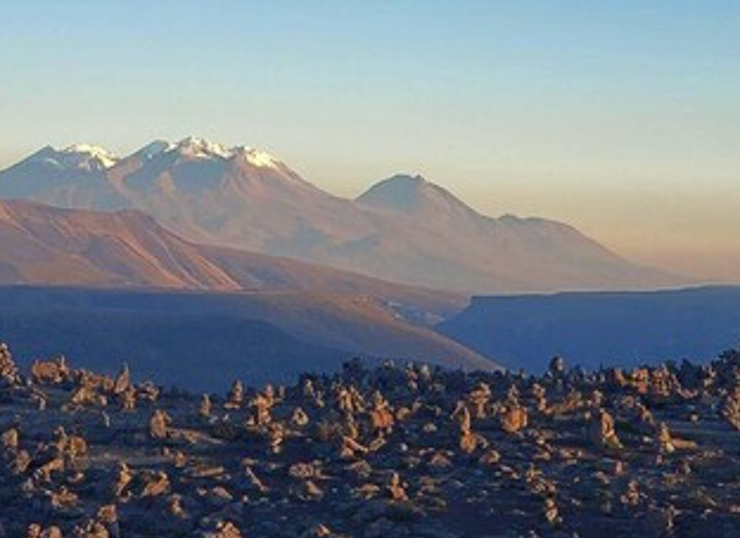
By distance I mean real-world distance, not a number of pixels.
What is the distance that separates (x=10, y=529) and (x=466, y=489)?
681cm

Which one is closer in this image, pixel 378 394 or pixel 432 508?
pixel 432 508

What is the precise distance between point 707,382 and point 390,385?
6.26m

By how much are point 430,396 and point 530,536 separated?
12157 mm

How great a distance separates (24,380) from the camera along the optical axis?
39262 mm

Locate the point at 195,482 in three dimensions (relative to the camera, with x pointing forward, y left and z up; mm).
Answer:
(27662, 2559, -3130)

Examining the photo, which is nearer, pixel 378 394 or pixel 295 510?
pixel 295 510

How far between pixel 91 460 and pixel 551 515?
7.95 m

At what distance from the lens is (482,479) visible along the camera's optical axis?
91.0ft

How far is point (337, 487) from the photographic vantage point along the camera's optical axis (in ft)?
89.9

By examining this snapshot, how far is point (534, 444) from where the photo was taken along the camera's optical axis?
3038 cm

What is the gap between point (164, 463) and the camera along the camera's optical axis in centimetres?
2920

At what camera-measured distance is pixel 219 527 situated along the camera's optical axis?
23.6m

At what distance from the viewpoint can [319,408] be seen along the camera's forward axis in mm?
35163

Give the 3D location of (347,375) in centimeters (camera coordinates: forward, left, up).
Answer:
(3968, 48, -224)

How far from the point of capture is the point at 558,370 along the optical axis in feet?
131

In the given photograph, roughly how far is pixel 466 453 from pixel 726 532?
5801 millimetres

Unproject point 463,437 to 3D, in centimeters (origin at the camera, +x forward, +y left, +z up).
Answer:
(3017, -148, -268)

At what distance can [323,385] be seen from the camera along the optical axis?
126 feet

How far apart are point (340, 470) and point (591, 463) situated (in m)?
3.82
